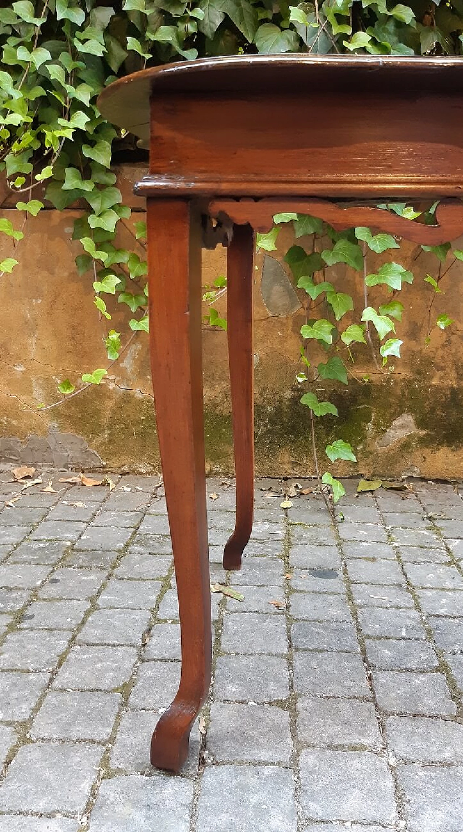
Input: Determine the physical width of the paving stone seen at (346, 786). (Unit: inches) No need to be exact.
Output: About 4 in across.
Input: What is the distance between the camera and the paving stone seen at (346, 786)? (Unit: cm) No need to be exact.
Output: About 93 cm.
